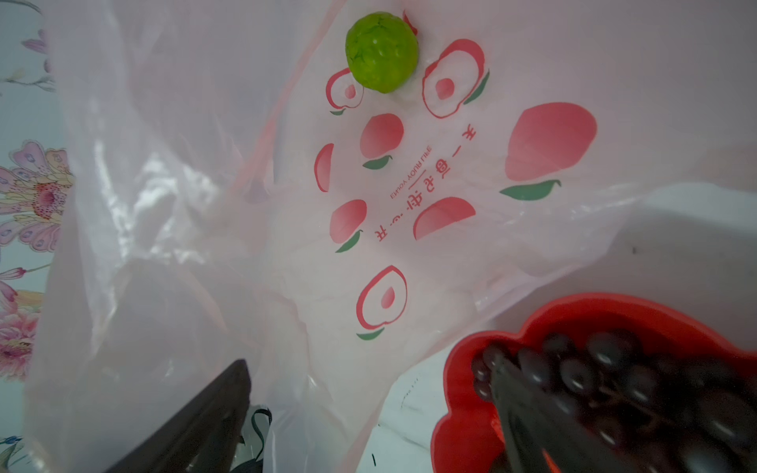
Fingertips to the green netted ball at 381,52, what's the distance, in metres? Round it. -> 0.24m
